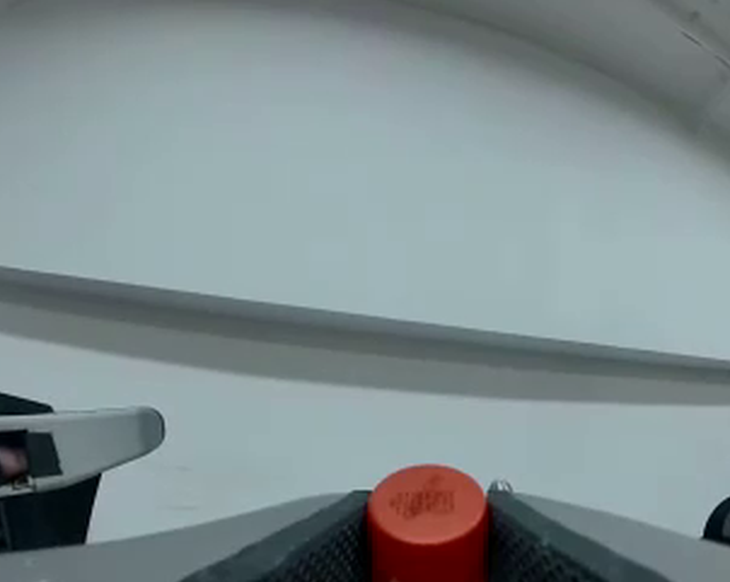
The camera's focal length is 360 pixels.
In camera coordinates, pixel (404, 307) has a depth of 0.947 metres.
In camera coordinates, pixel (293, 496) has a depth of 0.871 metres.
In camera coordinates, pixel (337, 121) has a depth of 1.195 metres.
In camera coordinates, pixel (649, 158) has a depth of 1.412 metres.
In camera coordinates, pixel (620, 266) has a depth of 1.105 metres.
